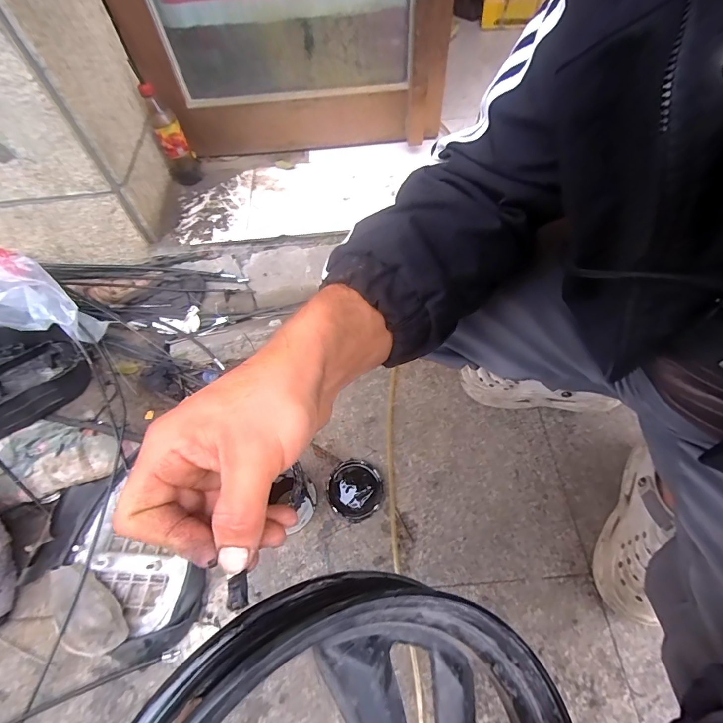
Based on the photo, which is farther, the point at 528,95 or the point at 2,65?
the point at 2,65

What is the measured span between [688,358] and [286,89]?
0.978m

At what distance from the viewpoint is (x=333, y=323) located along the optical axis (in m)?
0.236

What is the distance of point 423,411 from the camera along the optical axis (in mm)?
744

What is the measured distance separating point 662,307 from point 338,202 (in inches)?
31.10

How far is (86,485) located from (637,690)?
2.896 feet

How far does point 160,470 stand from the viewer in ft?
0.638

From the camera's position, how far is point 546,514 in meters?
0.635

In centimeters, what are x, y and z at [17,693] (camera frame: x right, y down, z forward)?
(-49.0, 47.3, 55.6)

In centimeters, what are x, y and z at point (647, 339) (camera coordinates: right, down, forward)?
(21.7, -1.7, 29.6)

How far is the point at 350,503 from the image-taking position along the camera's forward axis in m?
0.649

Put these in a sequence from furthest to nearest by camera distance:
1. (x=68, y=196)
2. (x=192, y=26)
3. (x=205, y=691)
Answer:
(x=192, y=26)
(x=68, y=196)
(x=205, y=691)

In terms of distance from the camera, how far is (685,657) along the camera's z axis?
0.995ft

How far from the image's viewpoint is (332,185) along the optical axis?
955 mm

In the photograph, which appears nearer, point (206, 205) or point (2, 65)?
point (2, 65)

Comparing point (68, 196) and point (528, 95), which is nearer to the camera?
point (528, 95)

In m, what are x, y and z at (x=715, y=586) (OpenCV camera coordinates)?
(0.282, 0.179, 0.311)

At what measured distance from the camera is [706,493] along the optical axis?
370 mm

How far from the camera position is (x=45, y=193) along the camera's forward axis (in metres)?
0.738

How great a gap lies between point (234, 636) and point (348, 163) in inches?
40.60

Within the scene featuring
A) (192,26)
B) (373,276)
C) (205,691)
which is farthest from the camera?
(192,26)

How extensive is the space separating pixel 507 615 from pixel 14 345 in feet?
3.294

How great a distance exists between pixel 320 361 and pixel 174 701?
0.173 metres
